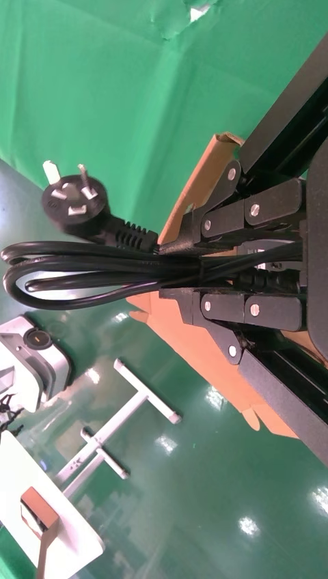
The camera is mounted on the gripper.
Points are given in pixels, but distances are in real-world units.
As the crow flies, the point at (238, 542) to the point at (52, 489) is 52 inches.
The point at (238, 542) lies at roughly 70 inches from the camera.
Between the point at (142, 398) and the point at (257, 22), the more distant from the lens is the point at (142, 398).
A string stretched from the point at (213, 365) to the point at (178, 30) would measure 18 inches.
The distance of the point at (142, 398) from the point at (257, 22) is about 63 inches.
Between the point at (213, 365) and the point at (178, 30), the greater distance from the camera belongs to the point at (213, 365).
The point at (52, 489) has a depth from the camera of 44 inches.
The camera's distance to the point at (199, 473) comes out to 68 inches.
